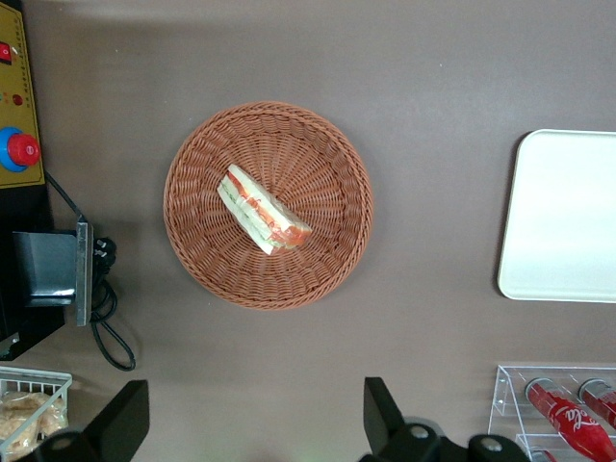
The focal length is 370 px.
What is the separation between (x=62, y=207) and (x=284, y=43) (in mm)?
419

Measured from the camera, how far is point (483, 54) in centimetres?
52.8

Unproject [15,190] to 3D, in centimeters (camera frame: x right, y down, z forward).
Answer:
(-40.1, -6.2, 50.4)

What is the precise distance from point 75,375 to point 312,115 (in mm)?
594

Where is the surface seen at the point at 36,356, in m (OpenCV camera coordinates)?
(-0.471, 0.207, 0.637)

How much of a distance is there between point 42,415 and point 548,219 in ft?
2.782

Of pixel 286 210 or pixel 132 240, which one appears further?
pixel 132 240

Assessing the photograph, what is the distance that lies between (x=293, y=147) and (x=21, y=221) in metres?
0.394

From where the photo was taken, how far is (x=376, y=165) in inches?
22.10

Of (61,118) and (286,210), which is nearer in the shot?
(286,210)

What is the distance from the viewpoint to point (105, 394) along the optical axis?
65.1cm

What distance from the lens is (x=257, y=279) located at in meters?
0.578

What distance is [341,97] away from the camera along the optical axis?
1.774 ft

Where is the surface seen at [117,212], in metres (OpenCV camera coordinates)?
(-0.299, -0.037, 0.576)

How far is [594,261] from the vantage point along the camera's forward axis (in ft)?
1.943

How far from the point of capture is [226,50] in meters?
0.528

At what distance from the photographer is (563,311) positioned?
0.611m

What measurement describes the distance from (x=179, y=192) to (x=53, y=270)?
21.1cm

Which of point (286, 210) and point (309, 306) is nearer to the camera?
point (286, 210)

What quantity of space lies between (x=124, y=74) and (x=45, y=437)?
579 mm

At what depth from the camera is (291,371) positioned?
0.635 metres
